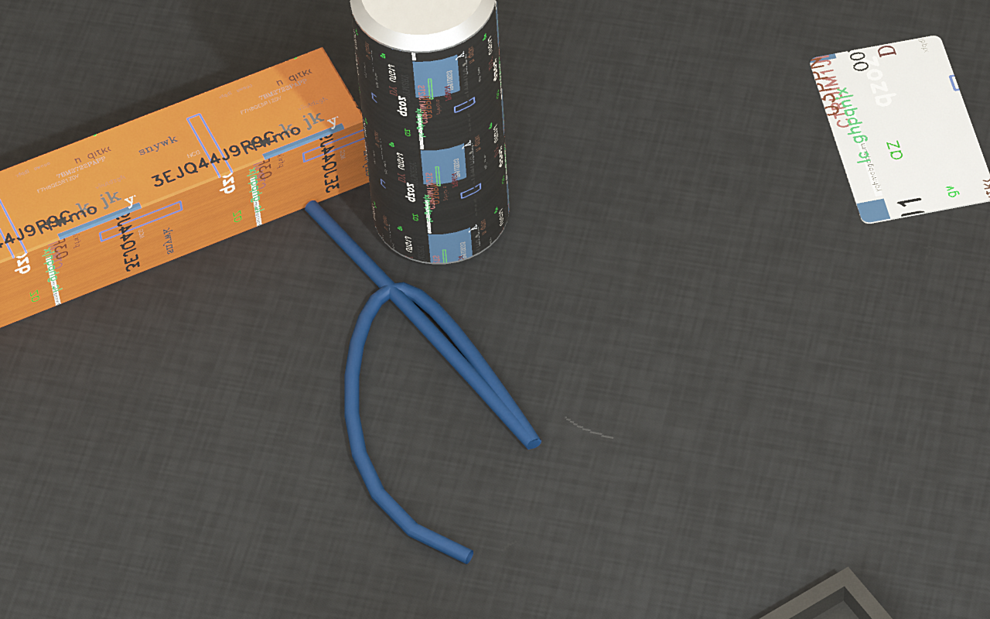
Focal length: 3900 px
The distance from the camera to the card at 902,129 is 1.54 m.
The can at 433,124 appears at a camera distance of 1.43 m.
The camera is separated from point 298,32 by 1.58 m.
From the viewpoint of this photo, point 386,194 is 1.48 m away.
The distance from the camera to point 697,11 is 1.58 m.
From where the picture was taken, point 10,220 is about 1.48 m away.
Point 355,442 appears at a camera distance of 1.45 m.
